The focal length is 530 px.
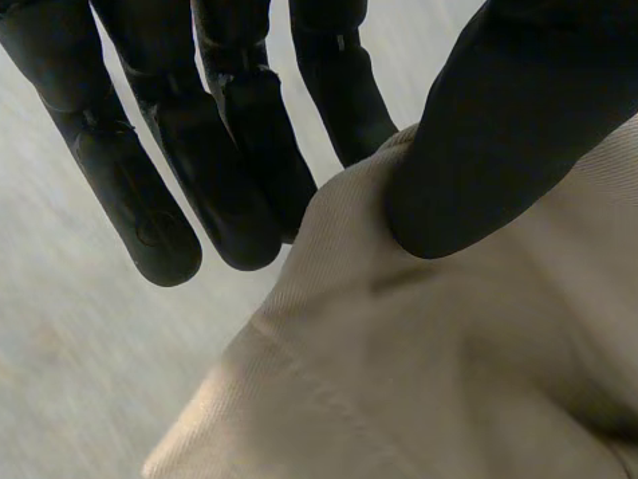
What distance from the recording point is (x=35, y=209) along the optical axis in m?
0.60

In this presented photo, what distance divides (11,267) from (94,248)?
90 millimetres

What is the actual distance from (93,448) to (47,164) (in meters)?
0.33

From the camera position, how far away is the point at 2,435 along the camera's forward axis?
1.759 feet

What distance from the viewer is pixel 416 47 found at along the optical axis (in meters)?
0.80

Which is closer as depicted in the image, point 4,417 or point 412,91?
point 4,417

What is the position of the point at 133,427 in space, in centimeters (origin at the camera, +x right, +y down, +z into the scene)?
(-20.9, 21.2, 57.5)

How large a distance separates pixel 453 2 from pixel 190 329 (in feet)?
2.08

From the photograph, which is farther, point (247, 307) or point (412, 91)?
point (412, 91)

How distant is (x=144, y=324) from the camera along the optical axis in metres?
0.60

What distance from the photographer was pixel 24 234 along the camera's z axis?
587 mm

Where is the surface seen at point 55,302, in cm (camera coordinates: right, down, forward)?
(-29.7, 7.1, 58.1)

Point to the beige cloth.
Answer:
(481, 419)

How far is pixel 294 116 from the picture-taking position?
71.8 cm

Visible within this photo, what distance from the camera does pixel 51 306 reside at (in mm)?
579

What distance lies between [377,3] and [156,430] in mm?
662

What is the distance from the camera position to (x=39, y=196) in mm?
601
